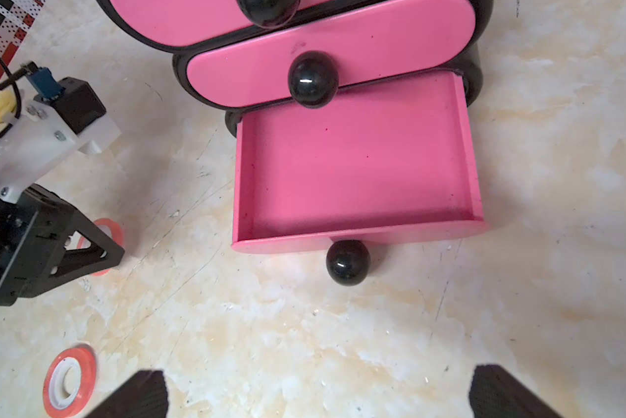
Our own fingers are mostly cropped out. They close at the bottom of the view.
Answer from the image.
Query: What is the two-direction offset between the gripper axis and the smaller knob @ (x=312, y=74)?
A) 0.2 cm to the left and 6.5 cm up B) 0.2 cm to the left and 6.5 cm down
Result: A
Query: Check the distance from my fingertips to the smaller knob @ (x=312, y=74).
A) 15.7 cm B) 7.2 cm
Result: A
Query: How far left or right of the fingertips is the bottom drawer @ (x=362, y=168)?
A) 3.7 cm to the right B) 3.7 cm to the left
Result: A
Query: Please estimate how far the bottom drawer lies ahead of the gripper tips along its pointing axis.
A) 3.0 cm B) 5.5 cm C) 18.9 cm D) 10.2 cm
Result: C
